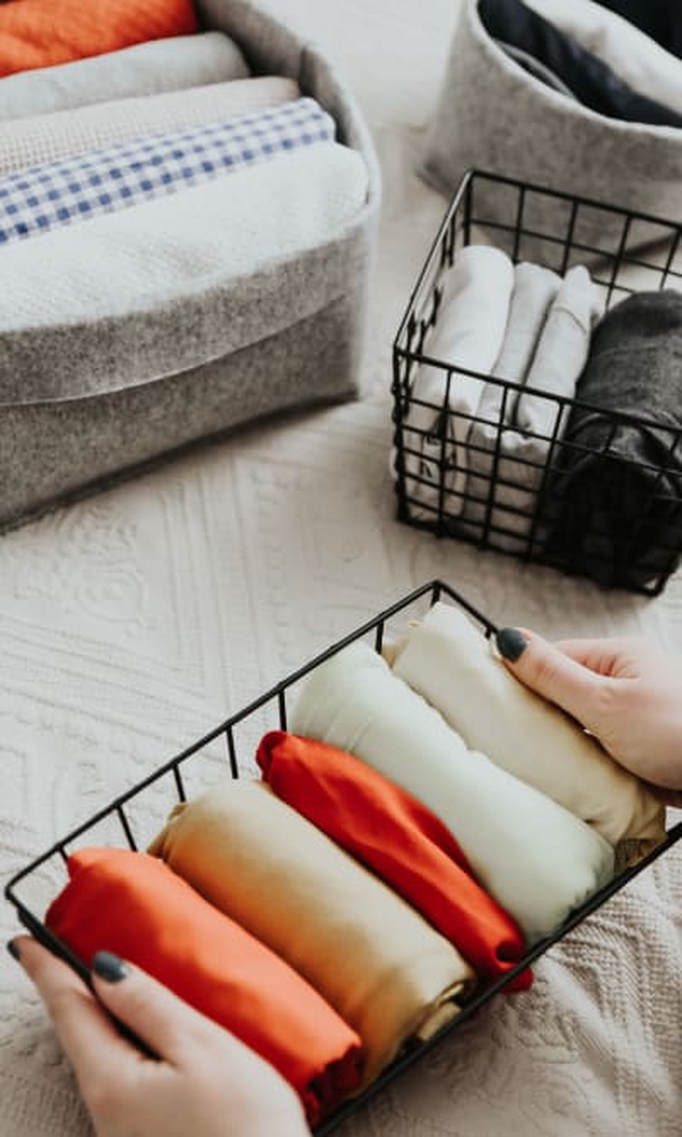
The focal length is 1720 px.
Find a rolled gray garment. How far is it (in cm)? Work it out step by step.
Pixel: (502, 406)
Opposite edges: (478, 536), (536, 266)
Size in pixels = √((536 − 478)² + (536 − 266)²) = 276 px
True size ≈ 18.0 cm
Depth = focal length × true size ÷ size in pixels = 1720 × 18.0 ÷ 276 = 112.2 cm
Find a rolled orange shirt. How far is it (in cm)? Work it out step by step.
Pixel: (207, 969)
Opposite edges: (70, 863), (357, 1081)
Size in pixels = √((357 − 70)² + (1081 − 863)²) = 360 px
True size ≈ 16.1 cm
Depth = focal length × true size ÷ size in pixels = 1720 × 16.1 ÷ 360 = 76.9 cm
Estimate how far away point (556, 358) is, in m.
1.102
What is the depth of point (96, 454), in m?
1.141
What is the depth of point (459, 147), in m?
1.379
